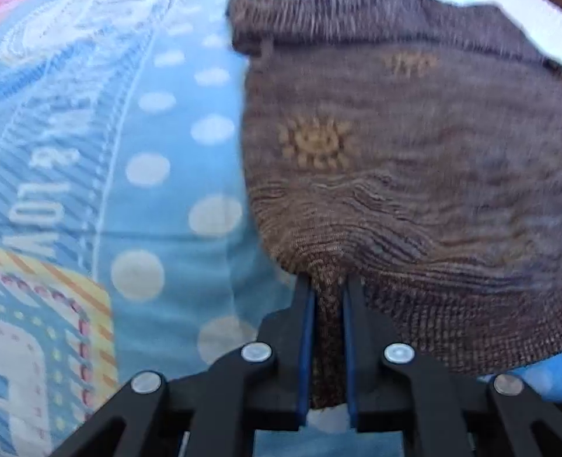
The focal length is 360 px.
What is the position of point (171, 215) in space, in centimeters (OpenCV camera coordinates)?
(-6.3, -0.7, 19.8)

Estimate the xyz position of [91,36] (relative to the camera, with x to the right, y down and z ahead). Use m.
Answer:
(-0.234, -0.217, 0.336)

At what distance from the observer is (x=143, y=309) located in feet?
0.553

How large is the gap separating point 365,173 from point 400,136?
0.169 ft

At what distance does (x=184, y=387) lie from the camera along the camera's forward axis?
7.2cm

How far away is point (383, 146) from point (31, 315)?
0.241m

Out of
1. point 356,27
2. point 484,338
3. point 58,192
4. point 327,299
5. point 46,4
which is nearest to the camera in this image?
point 327,299

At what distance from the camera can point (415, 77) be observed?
10.93 inches

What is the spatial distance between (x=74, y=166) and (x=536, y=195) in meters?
0.323

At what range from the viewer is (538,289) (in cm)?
16.2

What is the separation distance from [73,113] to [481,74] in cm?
37.8

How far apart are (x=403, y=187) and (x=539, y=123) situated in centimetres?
18.2

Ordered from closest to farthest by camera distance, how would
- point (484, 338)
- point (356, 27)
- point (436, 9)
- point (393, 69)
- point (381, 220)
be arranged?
1. point (484, 338)
2. point (381, 220)
3. point (393, 69)
4. point (356, 27)
5. point (436, 9)

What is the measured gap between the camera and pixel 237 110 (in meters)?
0.252

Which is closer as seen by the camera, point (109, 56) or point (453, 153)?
point (453, 153)

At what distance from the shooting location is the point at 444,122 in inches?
9.43

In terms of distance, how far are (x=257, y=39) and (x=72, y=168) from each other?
8.15 inches

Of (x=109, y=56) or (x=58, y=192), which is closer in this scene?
(x=58, y=192)

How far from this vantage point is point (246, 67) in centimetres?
28.9

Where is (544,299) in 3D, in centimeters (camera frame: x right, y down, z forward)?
(14.5, 4.4, 15.8)

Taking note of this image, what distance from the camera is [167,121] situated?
242mm

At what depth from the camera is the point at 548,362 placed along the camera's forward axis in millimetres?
137

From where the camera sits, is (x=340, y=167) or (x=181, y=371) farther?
(x=340, y=167)
